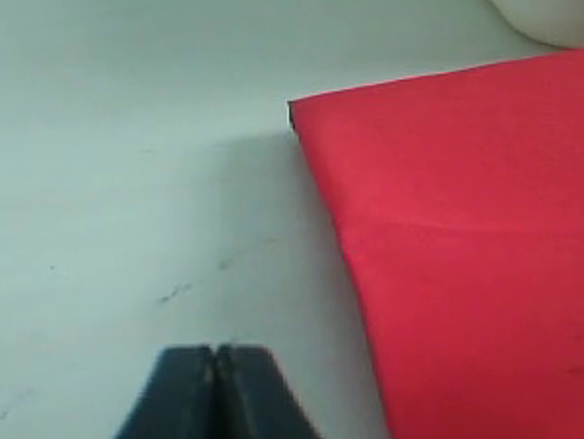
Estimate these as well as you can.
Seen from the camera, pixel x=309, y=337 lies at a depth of 35.2 cm.
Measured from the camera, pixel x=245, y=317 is 36.1 cm away.
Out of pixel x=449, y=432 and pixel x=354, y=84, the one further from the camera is pixel x=354, y=84.
